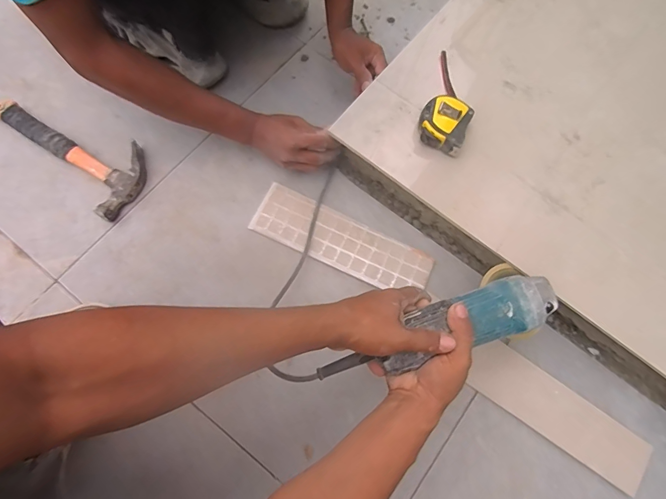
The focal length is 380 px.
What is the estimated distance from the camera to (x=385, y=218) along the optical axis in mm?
645

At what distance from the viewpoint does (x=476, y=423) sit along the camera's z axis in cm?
54.7

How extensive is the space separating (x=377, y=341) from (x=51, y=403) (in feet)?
0.839

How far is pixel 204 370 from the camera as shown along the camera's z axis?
0.287 m

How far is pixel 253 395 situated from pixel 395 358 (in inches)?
10.21

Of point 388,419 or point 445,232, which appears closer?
point 388,419

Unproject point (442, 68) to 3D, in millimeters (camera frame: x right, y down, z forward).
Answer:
(174, -288, 608)

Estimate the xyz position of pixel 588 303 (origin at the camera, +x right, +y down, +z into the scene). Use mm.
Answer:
(343, 73, 513)

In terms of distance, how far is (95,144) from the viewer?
65.7cm

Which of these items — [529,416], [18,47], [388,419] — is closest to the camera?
[388,419]

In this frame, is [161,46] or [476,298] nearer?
[476,298]

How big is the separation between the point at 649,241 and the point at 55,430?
70.6 centimetres

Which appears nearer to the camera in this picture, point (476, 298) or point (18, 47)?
point (476, 298)

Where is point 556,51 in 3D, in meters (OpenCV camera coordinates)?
(0.372, -0.330, 0.638)

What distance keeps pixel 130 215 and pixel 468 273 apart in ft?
1.818

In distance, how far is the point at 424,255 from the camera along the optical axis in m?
0.616

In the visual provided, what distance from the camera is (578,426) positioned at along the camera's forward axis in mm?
540

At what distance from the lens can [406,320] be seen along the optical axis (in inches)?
16.73

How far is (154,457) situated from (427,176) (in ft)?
1.809

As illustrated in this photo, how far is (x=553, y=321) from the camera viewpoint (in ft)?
1.940

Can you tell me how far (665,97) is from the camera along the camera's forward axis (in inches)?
24.32

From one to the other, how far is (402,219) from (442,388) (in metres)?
0.323

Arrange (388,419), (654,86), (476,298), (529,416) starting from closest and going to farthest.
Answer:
(388,419)
(476,298)
(529,416)
(654,86)
